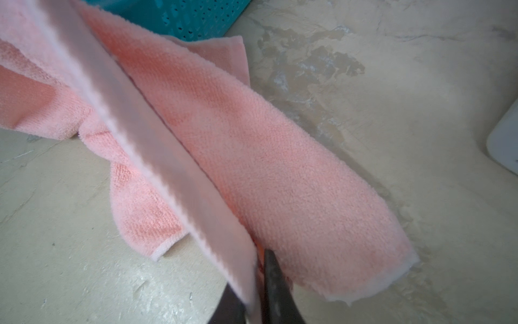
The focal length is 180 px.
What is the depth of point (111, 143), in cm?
16.3
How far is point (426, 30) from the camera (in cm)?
20.4
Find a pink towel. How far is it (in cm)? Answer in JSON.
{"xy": [306, 208], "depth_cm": 12.1}
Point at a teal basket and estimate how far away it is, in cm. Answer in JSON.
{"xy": [197, 19], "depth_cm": 17.2}
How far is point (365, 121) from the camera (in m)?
0.176
